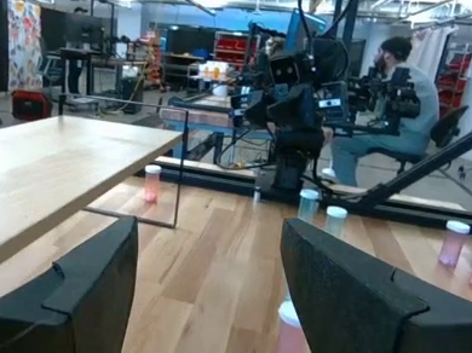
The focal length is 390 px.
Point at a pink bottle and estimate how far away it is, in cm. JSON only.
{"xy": [458, 230], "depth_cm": 53.3}
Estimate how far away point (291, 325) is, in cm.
31.1
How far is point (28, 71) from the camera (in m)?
4.778
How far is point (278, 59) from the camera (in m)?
0.578
